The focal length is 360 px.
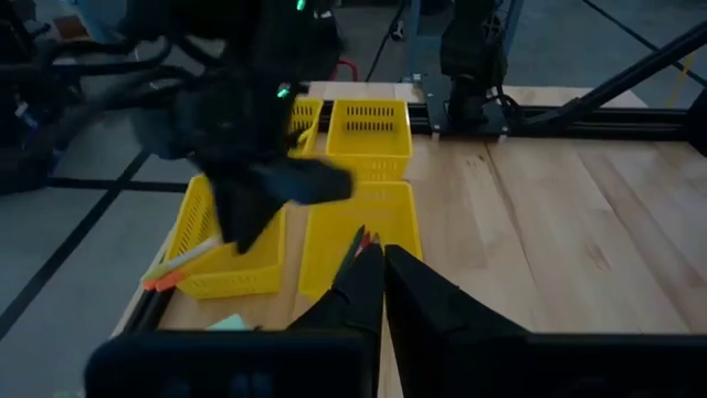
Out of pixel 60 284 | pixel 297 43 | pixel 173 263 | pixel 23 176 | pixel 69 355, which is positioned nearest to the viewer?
pixel 297 43

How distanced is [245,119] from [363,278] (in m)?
0.187

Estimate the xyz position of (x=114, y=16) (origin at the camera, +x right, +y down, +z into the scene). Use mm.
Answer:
(-126, -97, 185)

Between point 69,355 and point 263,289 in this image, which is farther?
point 69,355

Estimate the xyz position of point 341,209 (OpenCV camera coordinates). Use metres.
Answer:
(-0.017, 0.009, 0.436)

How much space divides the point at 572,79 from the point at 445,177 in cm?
261.0

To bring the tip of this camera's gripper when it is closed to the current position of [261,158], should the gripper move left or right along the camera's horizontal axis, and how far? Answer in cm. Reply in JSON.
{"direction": "left", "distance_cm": 7.4}

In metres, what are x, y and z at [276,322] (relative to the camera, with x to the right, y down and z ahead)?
(-0.078, 0.119, 0.353)

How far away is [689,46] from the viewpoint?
47.8cm

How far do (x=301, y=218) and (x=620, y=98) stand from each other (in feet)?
2.103

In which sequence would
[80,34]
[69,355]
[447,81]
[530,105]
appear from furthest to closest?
[80,34] → [69,355] → [447,81] → [530,105]

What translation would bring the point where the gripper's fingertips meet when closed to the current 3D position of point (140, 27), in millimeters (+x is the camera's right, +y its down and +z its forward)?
(-126, -114, 82)

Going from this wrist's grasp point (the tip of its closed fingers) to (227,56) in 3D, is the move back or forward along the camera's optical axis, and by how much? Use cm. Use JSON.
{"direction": "forward", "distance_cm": 12.2}

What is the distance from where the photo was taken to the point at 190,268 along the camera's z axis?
34.6cm

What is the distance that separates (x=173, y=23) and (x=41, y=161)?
2.106 m

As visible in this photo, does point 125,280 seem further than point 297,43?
Yes

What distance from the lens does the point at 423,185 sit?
50.3cm

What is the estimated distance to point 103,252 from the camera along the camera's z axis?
1.440 meters

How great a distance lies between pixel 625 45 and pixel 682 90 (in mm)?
784

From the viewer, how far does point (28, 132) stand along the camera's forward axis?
166.5 centimetres

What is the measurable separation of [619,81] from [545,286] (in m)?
0.353

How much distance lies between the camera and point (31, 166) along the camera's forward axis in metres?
1.655

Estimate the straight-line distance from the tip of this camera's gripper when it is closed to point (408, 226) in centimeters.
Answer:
29.5

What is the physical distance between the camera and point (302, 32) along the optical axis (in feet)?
0.803

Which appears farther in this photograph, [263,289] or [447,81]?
[447,81]

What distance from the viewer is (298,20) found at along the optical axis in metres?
0.240

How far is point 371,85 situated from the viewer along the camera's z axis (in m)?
0.714
